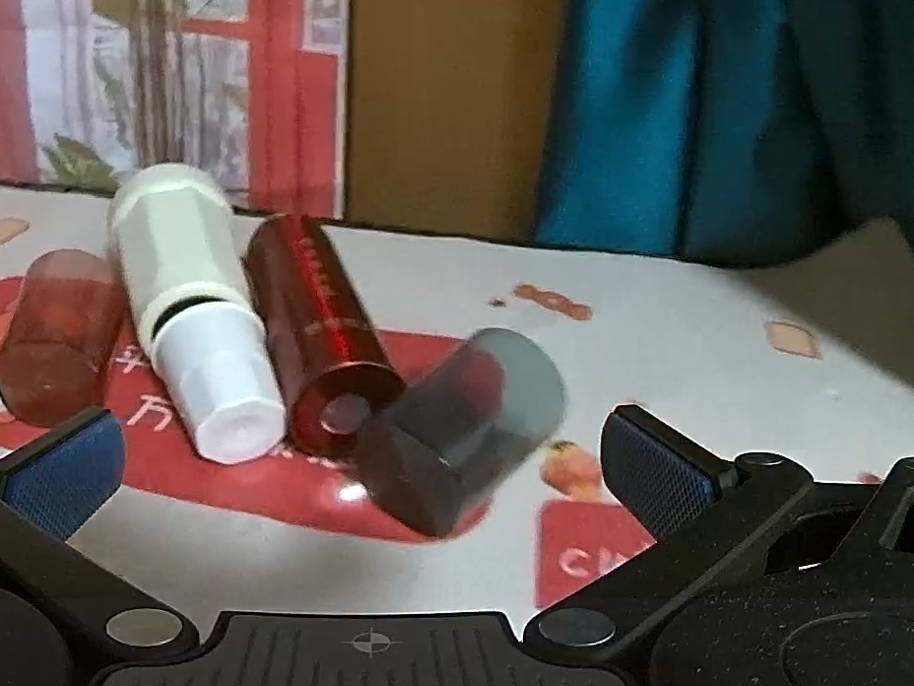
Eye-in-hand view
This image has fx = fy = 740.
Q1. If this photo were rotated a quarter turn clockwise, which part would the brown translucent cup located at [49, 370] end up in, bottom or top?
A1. top

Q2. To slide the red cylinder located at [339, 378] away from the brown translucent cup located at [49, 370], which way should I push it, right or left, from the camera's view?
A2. right

